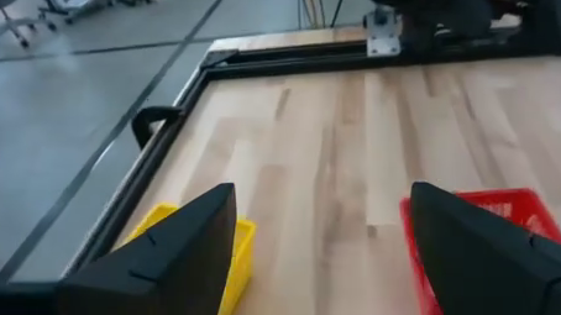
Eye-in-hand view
The red tray at 514,203 lies to the gripper's right.
The gap from the gripper tips to the yellow tray at 240,263 is around 0.25 meters.
In the eye-in-hand camera, the up/down gap between the gripper's aim and the red tray at 514,203 is 0.12 meters down.
Only counting the approach direction, the red tray at 514,203 is forward of the fingertip plane by 0.20 meters.
